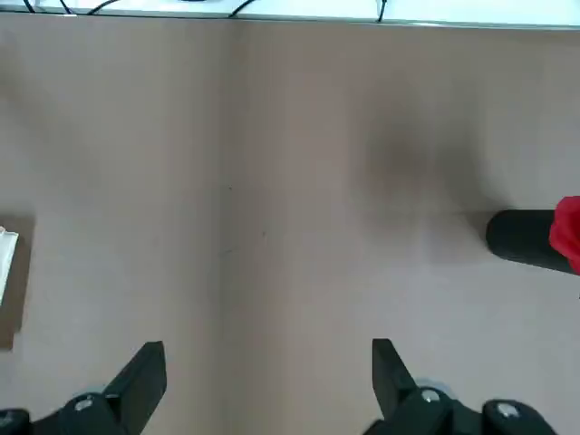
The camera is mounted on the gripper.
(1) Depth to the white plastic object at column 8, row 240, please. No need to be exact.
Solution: about 599 millimeters
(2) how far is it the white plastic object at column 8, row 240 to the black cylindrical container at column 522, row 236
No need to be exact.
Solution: about 852 millimeters
